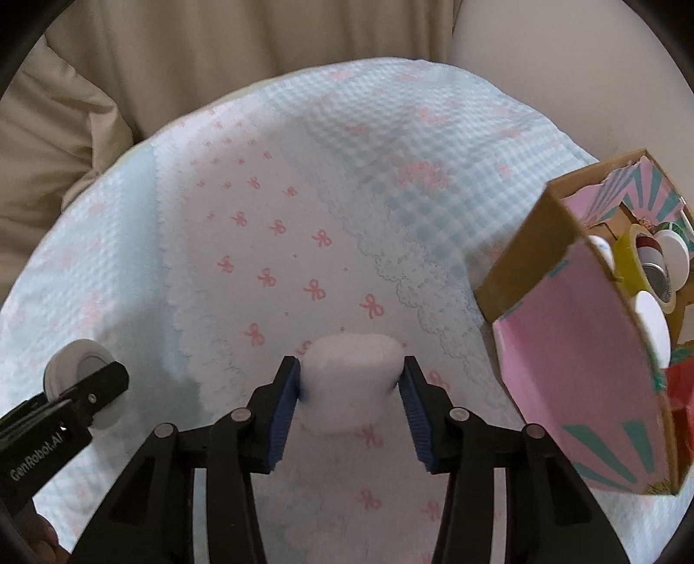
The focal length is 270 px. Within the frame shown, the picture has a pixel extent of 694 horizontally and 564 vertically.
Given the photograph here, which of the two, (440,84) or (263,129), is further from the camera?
(440,84)

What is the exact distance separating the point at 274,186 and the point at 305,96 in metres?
0.21

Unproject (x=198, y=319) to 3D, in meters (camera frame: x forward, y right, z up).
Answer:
(0.165, -0.105, -0.016)

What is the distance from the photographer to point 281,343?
15.6 centimetres

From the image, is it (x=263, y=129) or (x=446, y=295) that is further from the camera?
(x=263, y=129)

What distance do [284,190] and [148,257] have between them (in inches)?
5.56

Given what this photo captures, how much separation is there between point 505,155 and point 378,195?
0.16 meters

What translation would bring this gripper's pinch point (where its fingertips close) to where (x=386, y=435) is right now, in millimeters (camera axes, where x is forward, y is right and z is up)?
(1, 20, -39)

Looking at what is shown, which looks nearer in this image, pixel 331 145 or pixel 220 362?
pixel 220 362

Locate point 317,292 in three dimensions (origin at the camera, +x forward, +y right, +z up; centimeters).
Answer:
(16.8, -1.9, 0.2)

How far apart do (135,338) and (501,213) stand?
31.5cm

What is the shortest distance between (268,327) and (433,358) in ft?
0.34

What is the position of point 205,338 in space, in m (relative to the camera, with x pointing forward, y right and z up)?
(0.159, -0.095, -0.028)

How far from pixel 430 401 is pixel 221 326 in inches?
5.45

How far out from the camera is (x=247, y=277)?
176mm

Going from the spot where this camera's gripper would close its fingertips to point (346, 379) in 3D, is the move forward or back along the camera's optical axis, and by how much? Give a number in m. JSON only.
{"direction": "back", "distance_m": 0.022}

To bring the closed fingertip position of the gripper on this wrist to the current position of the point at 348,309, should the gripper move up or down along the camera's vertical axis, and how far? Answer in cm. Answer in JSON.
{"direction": "up", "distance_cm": 2.9}

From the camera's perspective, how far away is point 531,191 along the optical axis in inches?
7.80

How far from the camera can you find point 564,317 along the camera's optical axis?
0.08m

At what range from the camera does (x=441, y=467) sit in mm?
62

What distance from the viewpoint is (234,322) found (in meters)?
0.16

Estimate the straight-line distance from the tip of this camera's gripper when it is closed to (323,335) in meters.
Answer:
0.03

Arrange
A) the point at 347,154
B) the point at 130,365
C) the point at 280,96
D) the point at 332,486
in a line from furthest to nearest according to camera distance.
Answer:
the point at 280,96 → the point at 347,154 → the point at 130,365 → the point at 332,486

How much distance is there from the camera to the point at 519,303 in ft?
0.36

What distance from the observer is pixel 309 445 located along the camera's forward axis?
0.13 metres

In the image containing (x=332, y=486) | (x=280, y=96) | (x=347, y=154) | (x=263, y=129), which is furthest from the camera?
(x=280, y=96)

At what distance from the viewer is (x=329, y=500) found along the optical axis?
115 mm
